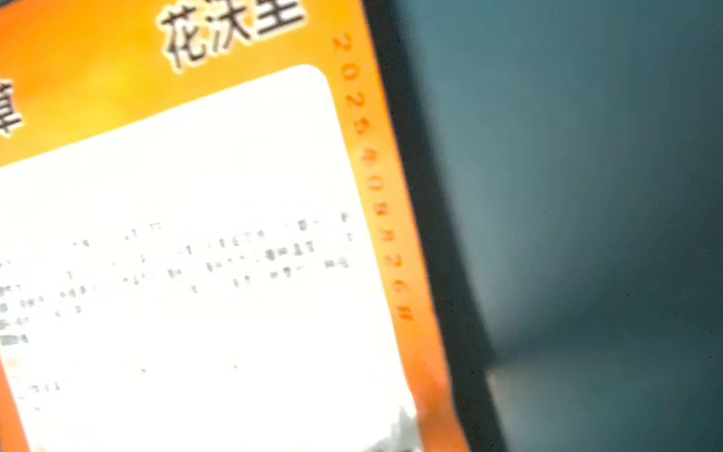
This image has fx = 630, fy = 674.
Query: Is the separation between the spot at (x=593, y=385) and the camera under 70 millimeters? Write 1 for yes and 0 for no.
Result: 0
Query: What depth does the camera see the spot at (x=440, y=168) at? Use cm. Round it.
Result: approximately 9 centimeters
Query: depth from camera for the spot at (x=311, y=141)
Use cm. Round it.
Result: approximately 10 centimeters
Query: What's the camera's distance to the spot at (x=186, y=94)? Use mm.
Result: approximately 103 millimeters
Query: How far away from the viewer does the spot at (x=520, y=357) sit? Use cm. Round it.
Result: approximately 9 centimeters
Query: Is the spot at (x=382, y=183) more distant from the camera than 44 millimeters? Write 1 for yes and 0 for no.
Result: 1
